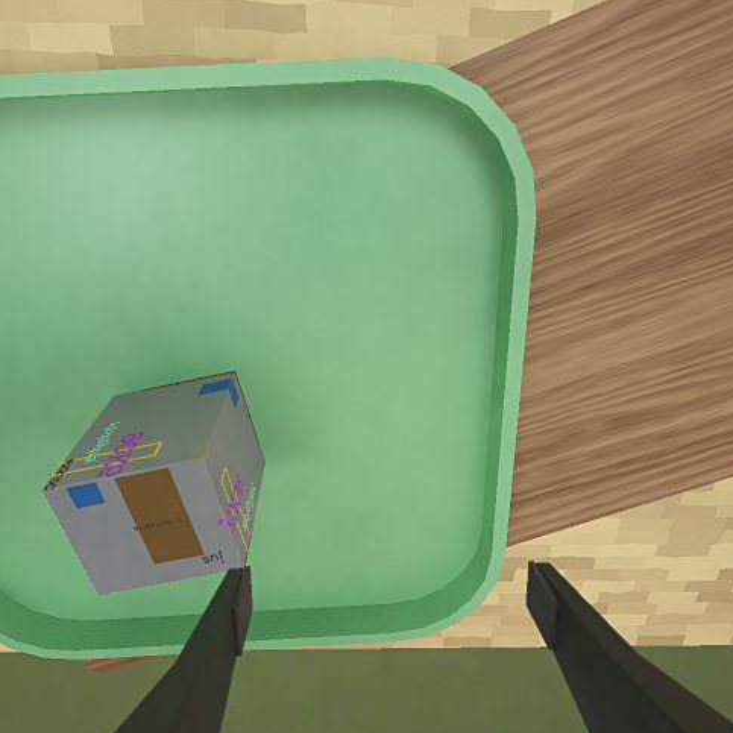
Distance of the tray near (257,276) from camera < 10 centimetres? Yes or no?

no

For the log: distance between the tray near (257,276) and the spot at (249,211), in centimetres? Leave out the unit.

2.9

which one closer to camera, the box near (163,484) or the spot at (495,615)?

box near (163,484)

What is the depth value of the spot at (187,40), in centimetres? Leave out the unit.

21.8

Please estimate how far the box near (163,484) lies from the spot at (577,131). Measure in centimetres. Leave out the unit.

21.8

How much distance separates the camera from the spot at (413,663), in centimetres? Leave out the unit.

164.5

